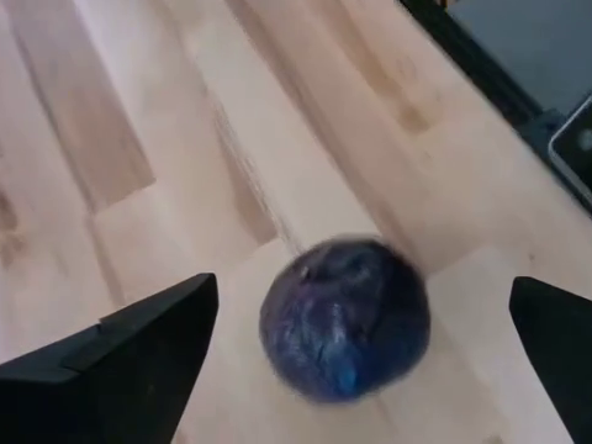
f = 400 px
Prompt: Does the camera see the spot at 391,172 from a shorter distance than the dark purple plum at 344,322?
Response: no

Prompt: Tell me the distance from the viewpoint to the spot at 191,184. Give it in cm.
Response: approx. 21.8cm

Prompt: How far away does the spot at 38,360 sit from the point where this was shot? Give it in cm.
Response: approx. 6.6cm

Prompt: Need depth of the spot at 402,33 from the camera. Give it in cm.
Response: approx. 23.3cm

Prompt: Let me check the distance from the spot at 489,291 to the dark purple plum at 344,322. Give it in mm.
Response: approx. 84mm

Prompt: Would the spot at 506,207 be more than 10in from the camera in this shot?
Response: no

